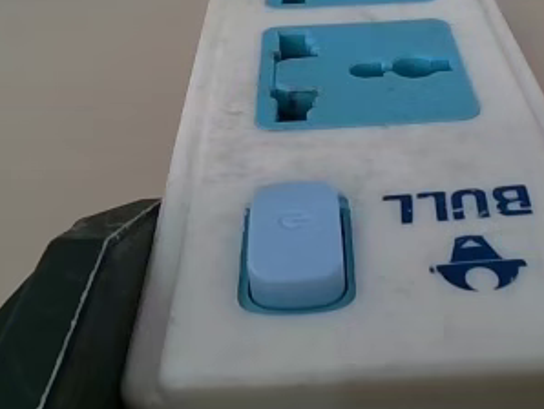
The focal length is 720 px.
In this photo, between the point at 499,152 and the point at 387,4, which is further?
the point at 387,4

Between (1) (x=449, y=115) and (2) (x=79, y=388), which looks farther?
(1) (x=449, y=115)

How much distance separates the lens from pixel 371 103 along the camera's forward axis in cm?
10.3

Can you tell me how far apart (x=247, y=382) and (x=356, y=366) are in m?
0.010

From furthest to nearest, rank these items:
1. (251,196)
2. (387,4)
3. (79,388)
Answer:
(387,4)
(251,196)
(79,388)

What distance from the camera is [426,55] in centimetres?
11.3

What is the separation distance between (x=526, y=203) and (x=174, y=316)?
0.042m

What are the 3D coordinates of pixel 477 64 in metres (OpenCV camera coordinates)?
(0.032, -0.022, 0.110)

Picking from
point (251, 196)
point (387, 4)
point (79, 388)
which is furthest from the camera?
point (387, 4)

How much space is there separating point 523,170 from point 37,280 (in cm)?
5.7

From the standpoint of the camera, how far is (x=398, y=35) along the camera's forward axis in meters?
0.120

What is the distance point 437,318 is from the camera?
7.2cm

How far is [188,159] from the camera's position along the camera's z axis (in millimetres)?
97

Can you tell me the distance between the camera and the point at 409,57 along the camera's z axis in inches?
4.47

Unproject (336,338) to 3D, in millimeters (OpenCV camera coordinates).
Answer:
(6, 13, 72)

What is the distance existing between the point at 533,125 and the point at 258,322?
48 mm

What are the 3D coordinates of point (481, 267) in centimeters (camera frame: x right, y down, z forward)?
(2.2, 0.7, 7.6)

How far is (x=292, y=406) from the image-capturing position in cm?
7.0

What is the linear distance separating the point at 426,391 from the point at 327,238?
19 mm

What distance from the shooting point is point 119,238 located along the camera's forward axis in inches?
3.12

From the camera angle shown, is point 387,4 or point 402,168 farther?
point 387,4

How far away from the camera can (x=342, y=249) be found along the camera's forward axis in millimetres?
77

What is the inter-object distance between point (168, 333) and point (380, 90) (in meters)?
0.051
